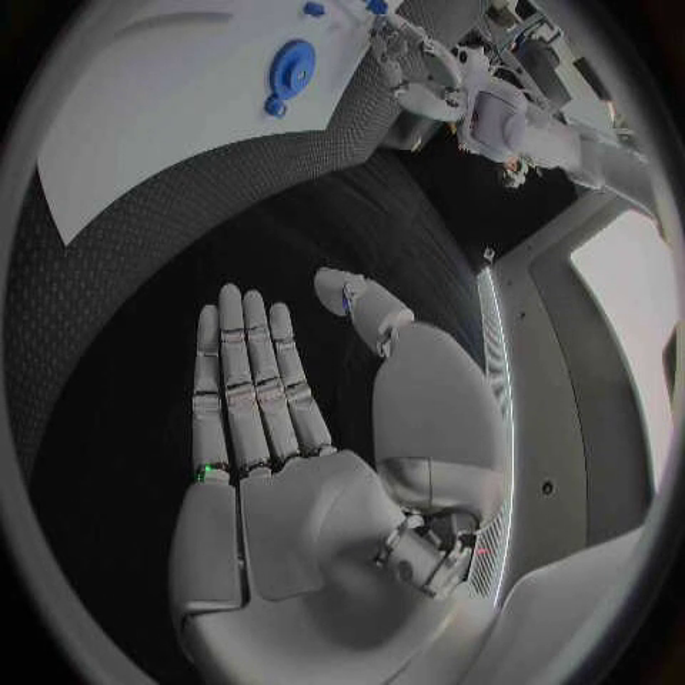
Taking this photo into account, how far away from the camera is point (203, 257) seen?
0.736ft

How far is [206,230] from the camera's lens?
0.225 m

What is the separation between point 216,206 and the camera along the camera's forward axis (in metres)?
0.209

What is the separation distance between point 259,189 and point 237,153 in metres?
0.100

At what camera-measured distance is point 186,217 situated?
17.2cm

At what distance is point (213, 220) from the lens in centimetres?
22.5

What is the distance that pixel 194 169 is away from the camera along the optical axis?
136 mm

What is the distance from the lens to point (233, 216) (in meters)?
0.264

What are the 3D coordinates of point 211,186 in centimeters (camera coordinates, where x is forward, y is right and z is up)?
(17.7, -15.5, 15.4)

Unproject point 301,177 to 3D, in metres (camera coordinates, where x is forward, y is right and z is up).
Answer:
(0.365, -0.080, 0.294)

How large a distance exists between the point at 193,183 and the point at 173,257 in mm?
92

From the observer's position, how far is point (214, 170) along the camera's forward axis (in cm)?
16.2

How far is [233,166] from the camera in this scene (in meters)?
0.183

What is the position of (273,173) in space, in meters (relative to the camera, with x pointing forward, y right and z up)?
(0.268, -0.110, 0.230)
